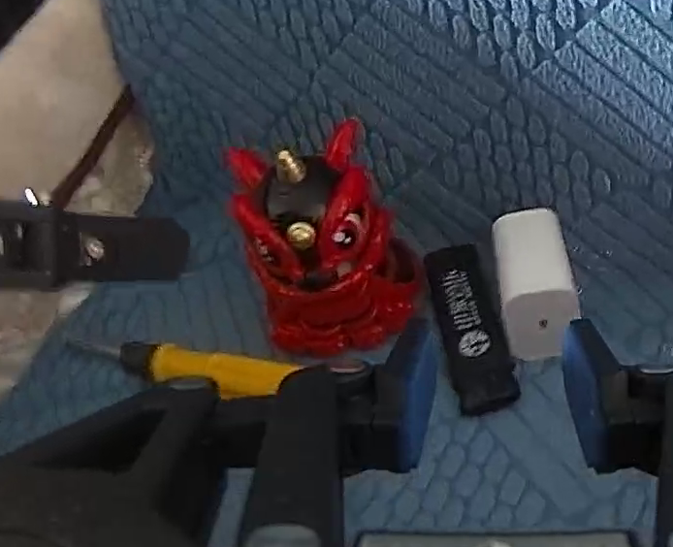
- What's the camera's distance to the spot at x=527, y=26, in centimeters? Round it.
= 22
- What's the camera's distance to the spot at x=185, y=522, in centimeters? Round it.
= 7
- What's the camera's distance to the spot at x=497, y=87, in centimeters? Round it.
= 25
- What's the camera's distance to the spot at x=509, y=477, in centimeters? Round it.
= 25
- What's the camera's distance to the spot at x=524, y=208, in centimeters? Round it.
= 29
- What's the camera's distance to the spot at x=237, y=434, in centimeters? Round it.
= 9
